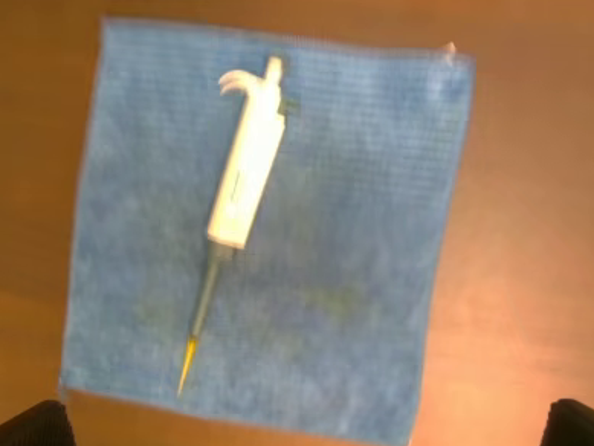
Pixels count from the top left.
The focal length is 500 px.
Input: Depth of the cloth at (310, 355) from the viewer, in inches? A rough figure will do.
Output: 15 inches
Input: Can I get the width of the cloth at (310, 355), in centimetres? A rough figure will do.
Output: 29 centimetres
